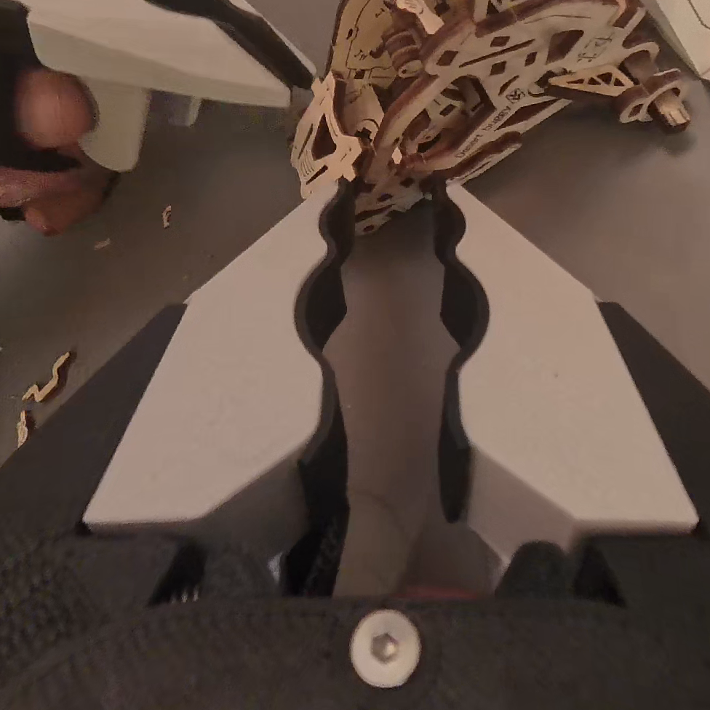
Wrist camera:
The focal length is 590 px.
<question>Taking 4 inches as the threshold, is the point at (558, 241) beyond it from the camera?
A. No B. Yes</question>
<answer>B.</answer>
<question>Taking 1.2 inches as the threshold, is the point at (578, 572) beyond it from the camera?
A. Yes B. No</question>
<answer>A.</answer>
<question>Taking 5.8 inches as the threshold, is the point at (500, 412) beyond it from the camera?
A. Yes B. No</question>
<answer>B.</answer>
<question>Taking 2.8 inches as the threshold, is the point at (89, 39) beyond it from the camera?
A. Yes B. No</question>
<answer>A.</answer>
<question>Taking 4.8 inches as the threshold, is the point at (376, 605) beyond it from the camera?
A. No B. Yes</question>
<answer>A.</answer>
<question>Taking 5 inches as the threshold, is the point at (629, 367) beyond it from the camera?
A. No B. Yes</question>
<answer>A.</answer>
